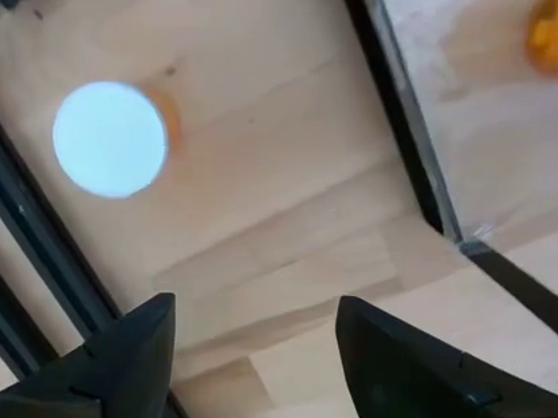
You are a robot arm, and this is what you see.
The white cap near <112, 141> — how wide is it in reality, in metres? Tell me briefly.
To grasp the white cap near <112, 141>, the gripper must open about 0.046 m.
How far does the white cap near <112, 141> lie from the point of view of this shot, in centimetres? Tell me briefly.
The distance from the camera to the white cap near <112, 141> is 17.1 cm.
